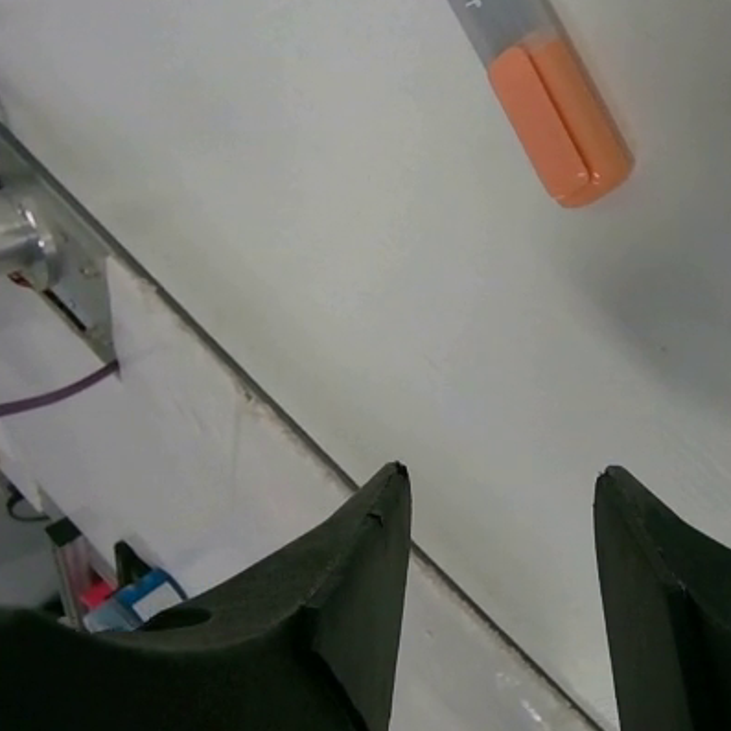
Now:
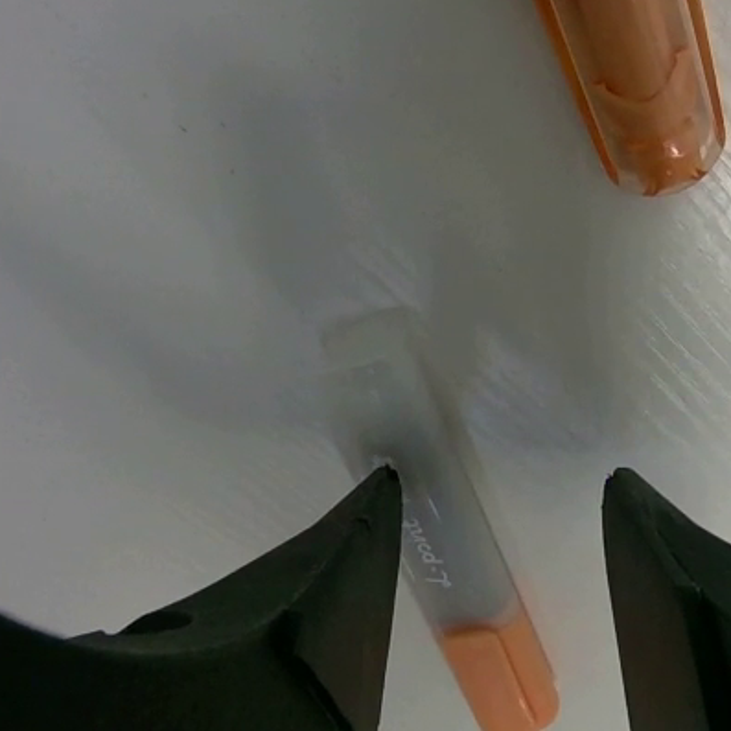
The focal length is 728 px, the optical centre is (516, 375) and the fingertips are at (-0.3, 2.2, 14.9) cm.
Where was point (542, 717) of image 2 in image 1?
[607, 180]
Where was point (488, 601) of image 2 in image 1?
[518, 21]
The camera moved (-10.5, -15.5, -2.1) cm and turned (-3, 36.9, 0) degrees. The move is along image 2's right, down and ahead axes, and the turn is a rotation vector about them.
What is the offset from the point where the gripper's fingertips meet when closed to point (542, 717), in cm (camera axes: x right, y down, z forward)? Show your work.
In image 1: (607, 180)
Lens distortion: small
Corrected for the turn = (607, 180) rotated by (3, -36.9, 0) degrees = (96, 106)
Parallax in y = 106 - 717 = -611 px
Pixels from centre = 106 - 375 = -269 px
Depth = (focal length · move down - pixels from centre · move ahead) / parallax = (728 · (-15.5) - (-269) · (-2.1)) / (-611) = (-11284 - 564.9) / (-611) = -11848.9 / (-611) = 19.4 cm
Right of the camera = (x - centre x) · depth / focal length = (542 - 516) · 19.4 / 728 = 0.7 cm
Down from the camera = (y - centre y) · depth / focal length = (717 - 375) · 19.4 / 728 = 9.1 cm
From the fingertips = (right, down, depth) - fingertips = (0.7, 9.1, 19.4) - (-0.3, 2.2, 14.9) = (1.0, 6.9, 4.5) cm
Between the fingers? no
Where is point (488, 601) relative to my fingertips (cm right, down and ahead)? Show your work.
In image 1: (518, 21)
Lens distortion: small
Corrected for the turn = (518, 21) rotated by (3, -36.9, 0) degrees = (-37, -126)
Parallax in y = -126 - 601 = -727 px
Pixels from centre = -126 - 375 = -501 px
Depth = (focal length · move down - pixels from centre · move ahead) / parallax = (728 · (-15.5) - (-501) · (-2.1)) / (-727) = (-11284 - 1052.1) / (-727) = -12336.1 / (-727) = 17.0 cm
Right of the camera = (x - centre x) · depth / focal length = (488 - 516) · 17.0 / 728 = -0.7 cm
Down from the camera = (y - centre y) · depth / focal length = (601 - 375) · 17.0 / 728 = 5.3 cm
From the fingertips = (right, down, depth) - fingertips = (-0.7, 5.3, 17.0) - (-0.3, 2.2, 14.9) = (-0.4, 3.1, 2.1) cm
Between the fingers? no
